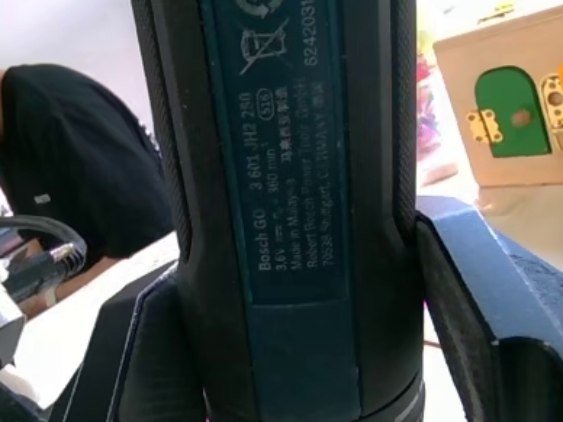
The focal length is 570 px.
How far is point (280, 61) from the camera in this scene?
6.3 centimetres

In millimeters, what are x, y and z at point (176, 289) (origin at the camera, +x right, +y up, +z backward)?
(-16, -12, -84)

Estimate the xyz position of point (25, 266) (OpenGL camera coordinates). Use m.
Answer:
(-0.076, -0.016, -0.163)

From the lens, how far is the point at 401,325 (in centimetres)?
8.0

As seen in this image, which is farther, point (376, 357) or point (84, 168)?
point (84, 168)

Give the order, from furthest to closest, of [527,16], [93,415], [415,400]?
[527,16], [415,400], [93,415]

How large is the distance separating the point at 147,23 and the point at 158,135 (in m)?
0.014

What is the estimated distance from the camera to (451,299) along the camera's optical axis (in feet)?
0.221

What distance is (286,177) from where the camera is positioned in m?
0.067

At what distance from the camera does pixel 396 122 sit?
0.069 m

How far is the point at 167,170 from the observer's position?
0.074 m

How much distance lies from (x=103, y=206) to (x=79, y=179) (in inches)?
2.29

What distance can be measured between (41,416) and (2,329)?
57mm

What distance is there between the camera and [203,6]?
0.202 ft

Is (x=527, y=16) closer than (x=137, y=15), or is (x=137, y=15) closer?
(x=137, y=15)

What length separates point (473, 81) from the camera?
44.4 centimetres

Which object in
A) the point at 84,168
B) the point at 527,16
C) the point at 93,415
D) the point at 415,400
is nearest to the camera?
the point at 93,415

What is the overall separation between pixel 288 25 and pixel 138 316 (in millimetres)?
42

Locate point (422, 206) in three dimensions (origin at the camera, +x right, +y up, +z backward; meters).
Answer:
(0.020, 0.001, -0.083)

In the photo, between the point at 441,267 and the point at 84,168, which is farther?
the point at 84,168

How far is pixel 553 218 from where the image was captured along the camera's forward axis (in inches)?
15.87
